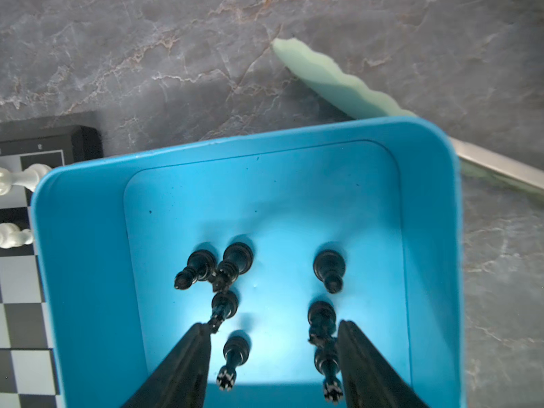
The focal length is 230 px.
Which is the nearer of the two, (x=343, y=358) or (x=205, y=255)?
(x=343, y=358)

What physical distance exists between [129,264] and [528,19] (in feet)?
0.904

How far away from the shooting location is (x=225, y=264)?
0.125 metres

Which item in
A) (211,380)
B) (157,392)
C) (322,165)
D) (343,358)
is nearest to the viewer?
(157,392)

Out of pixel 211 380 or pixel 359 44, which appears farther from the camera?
pixel 211 380

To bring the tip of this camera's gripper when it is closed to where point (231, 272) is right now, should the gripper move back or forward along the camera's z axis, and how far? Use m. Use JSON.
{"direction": "forward", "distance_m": 0.025}

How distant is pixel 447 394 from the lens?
98 millimetres

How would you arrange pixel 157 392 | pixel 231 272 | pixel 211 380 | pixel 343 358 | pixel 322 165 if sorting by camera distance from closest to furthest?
pixel 157 392 < pixel 343 358 < pixel 231 272 < pixel 322 165 < pixel 211 380

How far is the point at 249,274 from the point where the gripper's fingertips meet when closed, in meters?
0.060

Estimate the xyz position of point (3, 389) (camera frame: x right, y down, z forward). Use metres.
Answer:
(-0.199, 0.129, 0.170)

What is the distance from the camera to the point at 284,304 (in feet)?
0.497

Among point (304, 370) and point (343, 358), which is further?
point (304, 370)

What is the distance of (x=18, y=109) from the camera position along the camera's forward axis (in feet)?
0.548

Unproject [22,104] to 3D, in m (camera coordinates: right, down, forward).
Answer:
(-0.181, -0.068, 0.166)

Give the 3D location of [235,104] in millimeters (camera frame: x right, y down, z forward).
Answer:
(-23, -60, 147)

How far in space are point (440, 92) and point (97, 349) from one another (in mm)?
239

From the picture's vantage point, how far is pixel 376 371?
0.215 ft

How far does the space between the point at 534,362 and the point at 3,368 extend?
1.167 feet

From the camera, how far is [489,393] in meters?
0.141

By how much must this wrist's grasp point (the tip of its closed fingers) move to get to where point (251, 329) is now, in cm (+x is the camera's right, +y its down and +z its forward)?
(-1.3, 3.0, 6.1)

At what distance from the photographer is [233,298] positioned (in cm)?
15.1

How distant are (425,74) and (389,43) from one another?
2.7 centimetres

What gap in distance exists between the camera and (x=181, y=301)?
16.0 centimetres

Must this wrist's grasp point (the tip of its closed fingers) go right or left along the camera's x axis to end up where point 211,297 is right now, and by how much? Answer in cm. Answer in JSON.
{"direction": "left", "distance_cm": 4.1}

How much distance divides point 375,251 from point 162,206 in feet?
0.463

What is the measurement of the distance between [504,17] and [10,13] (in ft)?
1.035

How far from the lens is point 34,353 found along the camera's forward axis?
16.4cm
